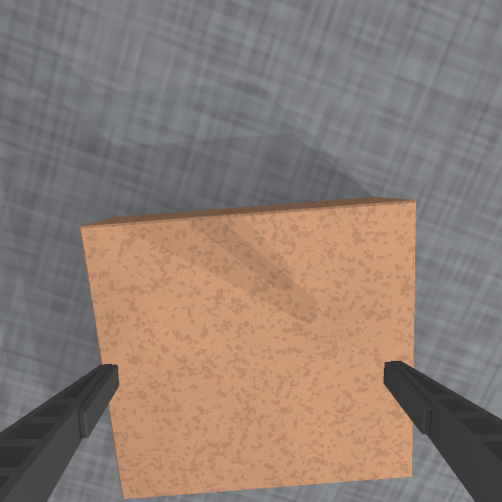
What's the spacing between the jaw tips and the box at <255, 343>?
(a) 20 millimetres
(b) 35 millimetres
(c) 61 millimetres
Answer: a
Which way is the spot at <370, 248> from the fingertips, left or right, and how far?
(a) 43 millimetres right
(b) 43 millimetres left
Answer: a
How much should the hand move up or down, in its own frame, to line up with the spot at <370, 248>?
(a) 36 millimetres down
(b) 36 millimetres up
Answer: b
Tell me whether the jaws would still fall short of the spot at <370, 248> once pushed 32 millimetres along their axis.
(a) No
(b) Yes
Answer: a
